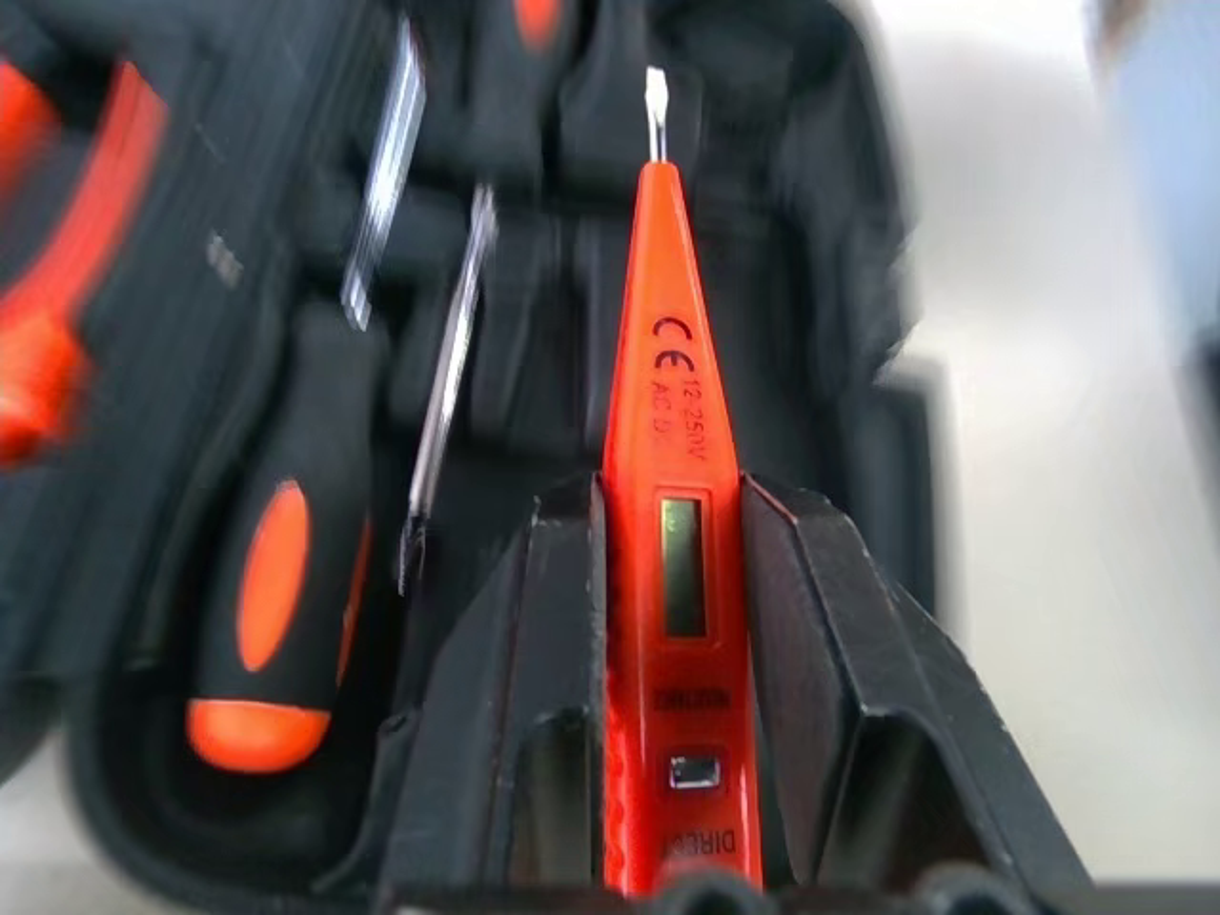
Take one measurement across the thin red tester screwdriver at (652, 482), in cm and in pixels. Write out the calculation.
Actual size: about 1.7 cm
Edges: (603, 482), (738, 482)
Size in the image = 738 - 603 = 135 px
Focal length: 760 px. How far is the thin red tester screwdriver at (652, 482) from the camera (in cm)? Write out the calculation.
Depth = focal length * actual size / size in the image = 760 * 1.7 / 135 = 9.6 cm
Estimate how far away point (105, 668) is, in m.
0.105
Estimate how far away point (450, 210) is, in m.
0.158
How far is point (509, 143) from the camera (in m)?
0.164
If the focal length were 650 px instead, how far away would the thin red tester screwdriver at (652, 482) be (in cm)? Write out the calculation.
Depth = focal length * actual size / size in the image = 650 * 1.7 / 135 = 8.2 cm
